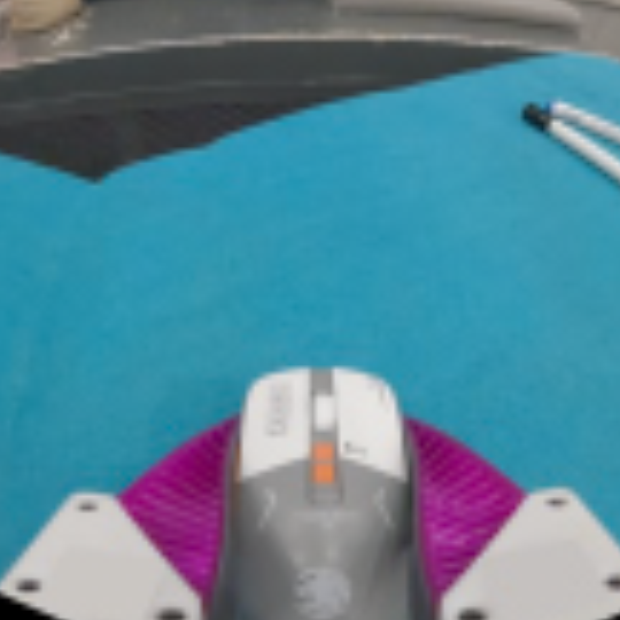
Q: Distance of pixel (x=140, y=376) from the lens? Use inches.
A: The camera is 9.0 in from pixel (x=140, y=376).
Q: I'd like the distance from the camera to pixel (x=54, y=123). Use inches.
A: Somewhere near 24.8 in.
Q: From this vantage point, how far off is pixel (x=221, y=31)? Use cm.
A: Approximately 60.3 cm.
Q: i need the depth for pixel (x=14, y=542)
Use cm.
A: About 16.6 cm from the camera.
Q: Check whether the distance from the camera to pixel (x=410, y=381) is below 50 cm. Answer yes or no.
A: Yes.
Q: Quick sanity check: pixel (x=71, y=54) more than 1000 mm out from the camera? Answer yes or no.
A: No.
